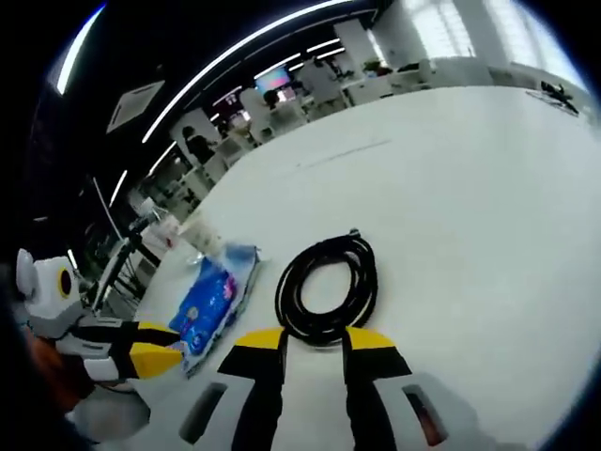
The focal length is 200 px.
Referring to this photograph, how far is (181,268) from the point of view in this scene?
41.3 centimetres

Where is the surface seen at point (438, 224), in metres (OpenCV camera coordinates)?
(0.143, -0.011, 0.189)

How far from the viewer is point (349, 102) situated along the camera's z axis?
8.244ft

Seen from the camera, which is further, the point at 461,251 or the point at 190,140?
the point at 190,140

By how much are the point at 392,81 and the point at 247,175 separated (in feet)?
10.565

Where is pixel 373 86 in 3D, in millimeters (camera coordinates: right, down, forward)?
(986, -2298, 2358)

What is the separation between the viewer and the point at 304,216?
12.38 inches

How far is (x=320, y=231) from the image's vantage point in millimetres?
272

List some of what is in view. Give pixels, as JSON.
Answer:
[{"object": "coiled black cable", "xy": [329, 287]}]

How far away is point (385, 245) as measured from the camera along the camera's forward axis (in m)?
0.205

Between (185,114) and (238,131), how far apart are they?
8.509 ft

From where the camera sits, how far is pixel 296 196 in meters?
0.376

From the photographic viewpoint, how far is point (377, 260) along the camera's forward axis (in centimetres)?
19.8

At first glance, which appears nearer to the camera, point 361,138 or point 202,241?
point 202,241

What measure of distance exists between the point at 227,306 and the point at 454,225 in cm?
29.1

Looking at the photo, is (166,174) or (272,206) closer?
(272,206)

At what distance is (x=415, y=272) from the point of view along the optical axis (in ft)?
0.547

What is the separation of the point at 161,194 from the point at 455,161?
5551 mm
